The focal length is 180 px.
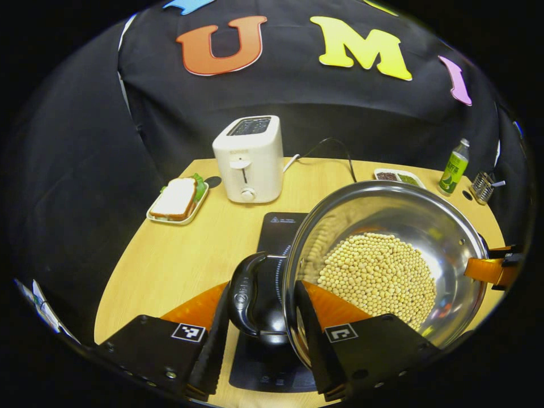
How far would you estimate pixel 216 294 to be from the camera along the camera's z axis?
0.110 m

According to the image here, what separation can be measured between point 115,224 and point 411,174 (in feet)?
3.331

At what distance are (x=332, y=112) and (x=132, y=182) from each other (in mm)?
742

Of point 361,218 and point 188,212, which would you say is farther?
point 188,212

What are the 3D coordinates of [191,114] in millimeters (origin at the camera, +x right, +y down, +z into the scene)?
(-264, -337, 490)

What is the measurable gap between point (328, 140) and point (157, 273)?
0.612m

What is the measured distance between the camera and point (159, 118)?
0.483 meters

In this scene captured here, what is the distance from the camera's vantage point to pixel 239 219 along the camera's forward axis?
35.7cm

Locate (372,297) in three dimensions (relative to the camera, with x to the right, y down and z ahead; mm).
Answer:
(107, 113, 147)

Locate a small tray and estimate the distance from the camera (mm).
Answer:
[165, 221], 338 mm

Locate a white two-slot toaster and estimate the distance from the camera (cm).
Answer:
[250, 158], 30.5 cm

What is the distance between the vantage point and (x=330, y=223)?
181mm

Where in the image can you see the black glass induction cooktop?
(272, 363)

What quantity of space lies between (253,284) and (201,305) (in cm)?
4.2

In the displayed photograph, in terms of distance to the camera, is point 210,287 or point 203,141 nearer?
point 210,287

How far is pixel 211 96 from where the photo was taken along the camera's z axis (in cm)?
45.1

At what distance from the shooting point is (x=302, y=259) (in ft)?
0.480

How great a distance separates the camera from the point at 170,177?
0.678 metres

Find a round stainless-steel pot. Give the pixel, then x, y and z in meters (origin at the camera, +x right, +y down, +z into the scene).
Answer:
(392, 226), at (0.164, 0.035, 0.206)

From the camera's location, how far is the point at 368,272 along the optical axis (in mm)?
171

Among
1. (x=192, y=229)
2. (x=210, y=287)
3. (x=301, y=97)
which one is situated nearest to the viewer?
(x=210, y=287)
